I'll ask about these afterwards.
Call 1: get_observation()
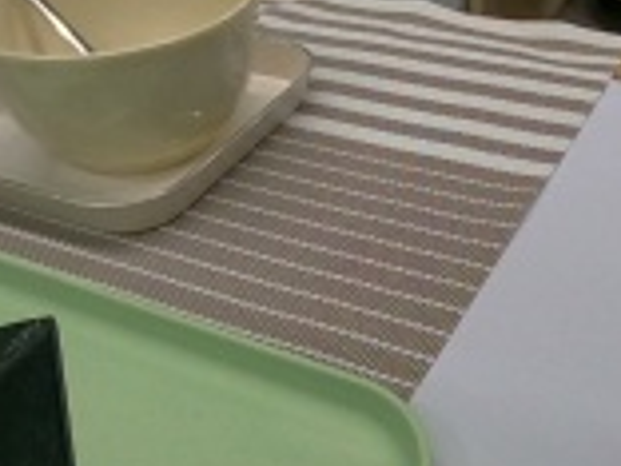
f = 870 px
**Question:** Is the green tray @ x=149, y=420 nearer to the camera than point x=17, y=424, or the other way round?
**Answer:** Point x=17, y=424

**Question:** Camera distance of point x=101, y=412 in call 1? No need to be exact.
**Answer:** 27 cm

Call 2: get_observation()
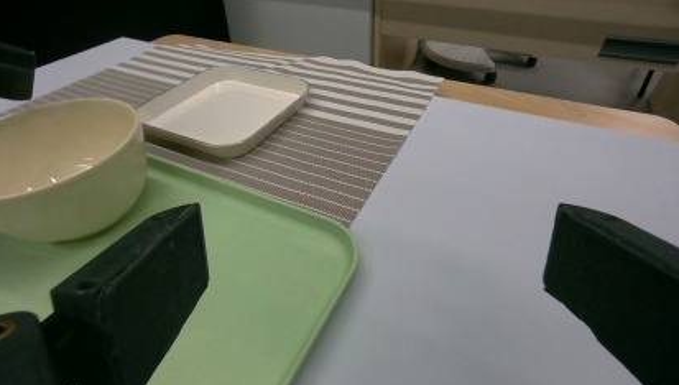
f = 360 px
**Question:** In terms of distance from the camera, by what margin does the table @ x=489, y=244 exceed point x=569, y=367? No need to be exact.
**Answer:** 6 cm

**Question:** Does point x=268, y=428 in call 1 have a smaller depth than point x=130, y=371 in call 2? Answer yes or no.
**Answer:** No

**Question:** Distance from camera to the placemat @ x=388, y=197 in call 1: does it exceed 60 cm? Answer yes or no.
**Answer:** No

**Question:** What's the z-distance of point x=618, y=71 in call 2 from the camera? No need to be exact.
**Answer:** 182 cm

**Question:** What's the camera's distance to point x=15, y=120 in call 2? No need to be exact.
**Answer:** 27 cm

